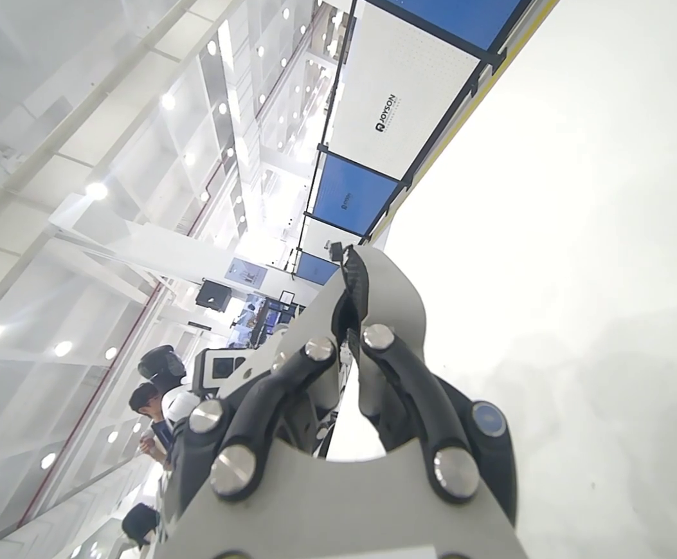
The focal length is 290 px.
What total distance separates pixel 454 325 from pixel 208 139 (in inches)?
219.12

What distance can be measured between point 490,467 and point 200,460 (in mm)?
65

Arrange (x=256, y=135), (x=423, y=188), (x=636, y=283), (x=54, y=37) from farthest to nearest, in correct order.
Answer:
(x=256, y=135)
(x=54, y=37)
(x=423, y=188)
(x=636, y=283)

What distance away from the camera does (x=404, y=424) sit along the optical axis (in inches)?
3.04

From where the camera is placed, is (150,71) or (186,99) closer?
(150,71)

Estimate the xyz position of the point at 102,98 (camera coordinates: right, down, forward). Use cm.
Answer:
(-256.0, -201.4, 338.3)

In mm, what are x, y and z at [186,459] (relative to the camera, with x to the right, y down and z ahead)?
(-33, 40, 71)

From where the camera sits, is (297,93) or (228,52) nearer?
(228,52)

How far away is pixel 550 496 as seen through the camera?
13.9 cm

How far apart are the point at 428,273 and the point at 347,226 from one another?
308.7 cm

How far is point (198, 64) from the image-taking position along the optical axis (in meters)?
4.093

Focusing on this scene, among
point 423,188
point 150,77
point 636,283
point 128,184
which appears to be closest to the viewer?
point 636,283

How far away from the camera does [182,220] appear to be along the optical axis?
5.112 meters

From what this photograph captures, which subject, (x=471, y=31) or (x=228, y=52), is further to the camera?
(x=228, y=52)

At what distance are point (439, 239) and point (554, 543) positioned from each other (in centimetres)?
31.1

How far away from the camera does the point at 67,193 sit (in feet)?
10.548

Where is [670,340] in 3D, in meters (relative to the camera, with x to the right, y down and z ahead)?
(0.141, 0.026, 0.107)

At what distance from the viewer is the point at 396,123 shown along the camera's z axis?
2.129m

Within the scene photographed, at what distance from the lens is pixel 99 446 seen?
5.169m

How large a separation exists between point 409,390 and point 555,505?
0.136 meters

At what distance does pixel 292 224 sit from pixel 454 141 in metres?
5.668

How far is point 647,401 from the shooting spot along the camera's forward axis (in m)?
0.110

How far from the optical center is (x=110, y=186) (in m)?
3.841
